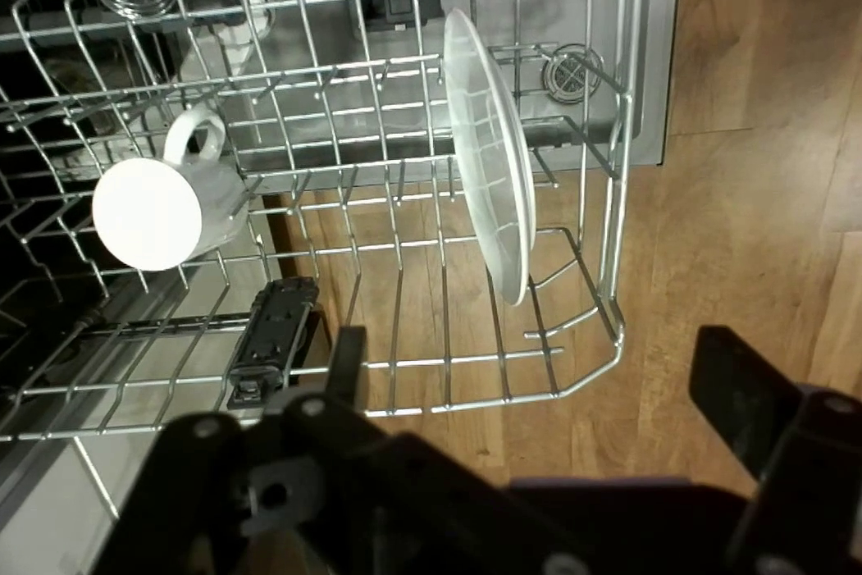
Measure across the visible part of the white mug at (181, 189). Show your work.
Actual span: about 11.8 cm
Endpoints: (97, 231), (228, 166)
Apparent span = sqrt((228 - 97)^2 + (231 - 166)^2) = 146 px
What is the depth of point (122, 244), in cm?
44.1
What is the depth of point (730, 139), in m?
1.069
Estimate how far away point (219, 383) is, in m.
0.491
